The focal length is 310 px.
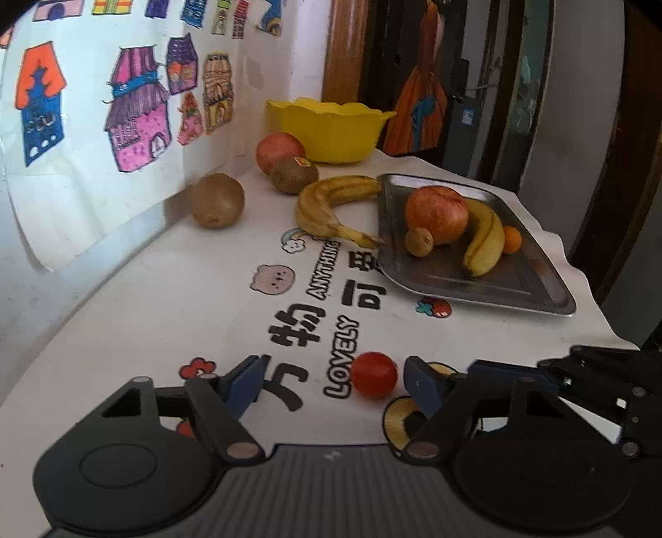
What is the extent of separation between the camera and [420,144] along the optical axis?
3.729 ft

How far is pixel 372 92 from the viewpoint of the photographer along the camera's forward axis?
754 millimetres

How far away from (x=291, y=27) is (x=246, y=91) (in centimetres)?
24.4

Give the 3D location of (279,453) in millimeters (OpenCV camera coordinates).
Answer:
(-11, 34, 56)

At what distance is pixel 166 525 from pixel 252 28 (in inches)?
20.20

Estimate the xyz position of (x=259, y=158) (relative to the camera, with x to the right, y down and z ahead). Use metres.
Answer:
(-0.104, -0.179, 0.394)

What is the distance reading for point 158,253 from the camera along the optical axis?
24.5 cm

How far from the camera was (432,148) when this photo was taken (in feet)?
4.18

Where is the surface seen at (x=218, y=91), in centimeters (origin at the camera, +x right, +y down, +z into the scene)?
(-14.0, -23.8, 29.9)

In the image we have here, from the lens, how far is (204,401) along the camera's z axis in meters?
0.08

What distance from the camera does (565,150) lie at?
1.00m

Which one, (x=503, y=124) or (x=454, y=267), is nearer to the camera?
(x=454, y=267)

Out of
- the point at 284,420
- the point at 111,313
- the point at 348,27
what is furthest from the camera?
the point at 348,27

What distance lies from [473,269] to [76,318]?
336 millimetres

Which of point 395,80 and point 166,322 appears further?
point 395,80

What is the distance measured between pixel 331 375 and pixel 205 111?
307mm

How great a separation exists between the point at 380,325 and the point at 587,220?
1.07m

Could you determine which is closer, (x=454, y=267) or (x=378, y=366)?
(x=378, y=366)

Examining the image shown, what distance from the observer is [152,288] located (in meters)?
0.21

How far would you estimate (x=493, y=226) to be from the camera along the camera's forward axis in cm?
28.1

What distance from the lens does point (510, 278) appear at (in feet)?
0.91

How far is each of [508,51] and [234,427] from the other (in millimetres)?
2730

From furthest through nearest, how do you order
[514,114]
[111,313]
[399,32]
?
1. [514,114]
2. [399,32]
3. [111,313]
